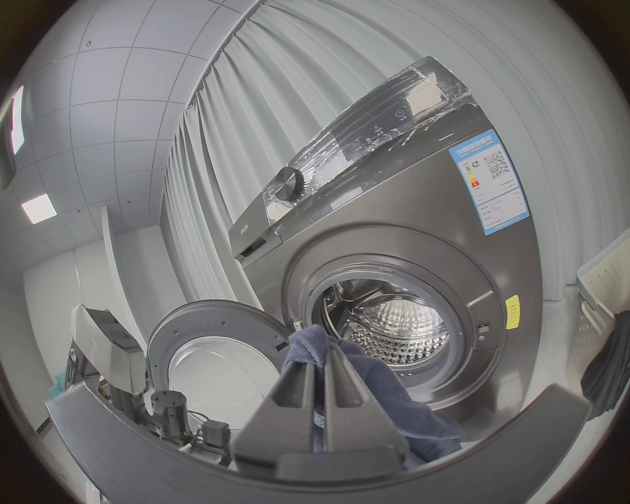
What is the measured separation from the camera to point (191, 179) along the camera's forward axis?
1309 millimetres

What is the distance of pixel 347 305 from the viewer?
66.9 centimetres

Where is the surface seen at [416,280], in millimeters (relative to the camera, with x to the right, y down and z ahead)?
(143, 41, 219)

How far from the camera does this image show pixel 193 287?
202.1cm

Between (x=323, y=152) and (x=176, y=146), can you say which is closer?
(x=323, y=152)

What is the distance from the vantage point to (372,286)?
583 millimetres

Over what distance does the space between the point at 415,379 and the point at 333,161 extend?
447 millimetres

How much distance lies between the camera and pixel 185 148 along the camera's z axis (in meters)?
1.296

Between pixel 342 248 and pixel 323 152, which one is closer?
pixel 323 152

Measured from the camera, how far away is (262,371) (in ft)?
1.086

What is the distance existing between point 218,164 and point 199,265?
3.431ft

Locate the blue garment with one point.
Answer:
(406, 406)

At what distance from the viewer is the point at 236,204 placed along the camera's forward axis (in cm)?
117.7

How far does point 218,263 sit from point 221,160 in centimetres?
84.9

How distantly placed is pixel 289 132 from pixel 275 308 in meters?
0.904

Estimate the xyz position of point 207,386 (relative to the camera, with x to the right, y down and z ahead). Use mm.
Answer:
(-261, 324, 297)

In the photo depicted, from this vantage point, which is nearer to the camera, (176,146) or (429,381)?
(429,381)

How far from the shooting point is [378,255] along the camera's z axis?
0.247 m
